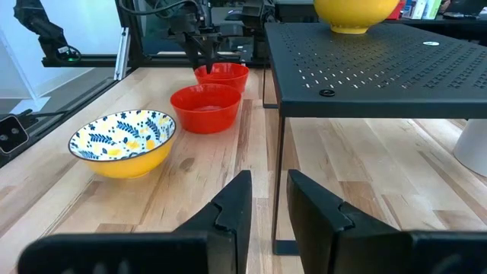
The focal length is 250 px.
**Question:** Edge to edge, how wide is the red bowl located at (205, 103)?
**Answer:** 3.9 inches

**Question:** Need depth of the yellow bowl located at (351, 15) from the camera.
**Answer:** 12.3 inches

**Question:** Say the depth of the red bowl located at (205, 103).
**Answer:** 18.4 inches

